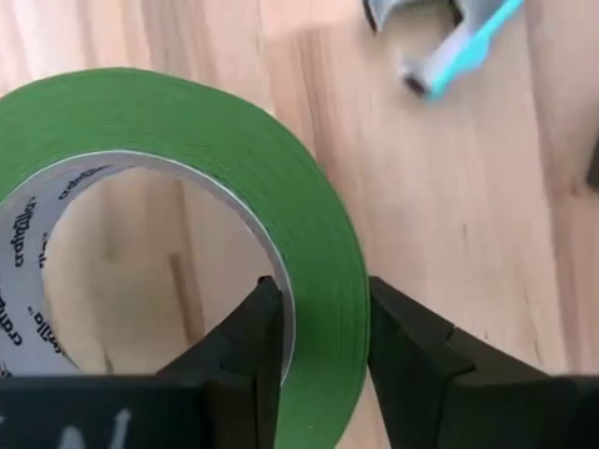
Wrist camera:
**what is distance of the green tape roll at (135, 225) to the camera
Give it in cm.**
Around 16.7cm.

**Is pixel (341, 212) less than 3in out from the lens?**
no

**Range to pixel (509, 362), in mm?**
Around 64mm.

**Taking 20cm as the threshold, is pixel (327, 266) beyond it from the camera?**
no

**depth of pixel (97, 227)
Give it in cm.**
Maybe 16.9cm.

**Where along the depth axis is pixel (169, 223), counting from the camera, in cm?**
16.5cm or so.

